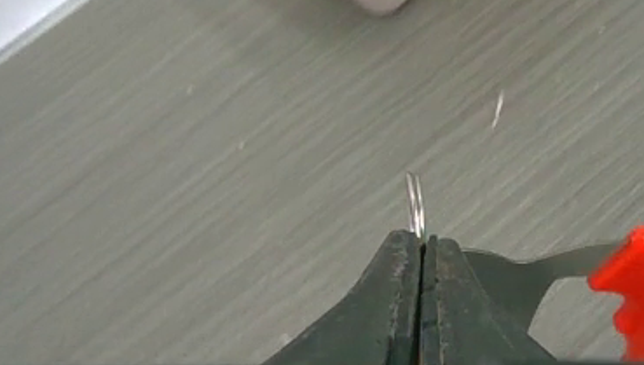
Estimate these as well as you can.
pixel (126,282) z distance from camera: 51.3 centimetres
camera-to-pixel (440,88) distance: 48.2 centimetres
depth at pixel (376,213): 46.0 centimetres
pixel (440,88) distance from pixel (178,346): 22.7 centimetres
estimated depth of pixel (342,55): 52.5 centimetres
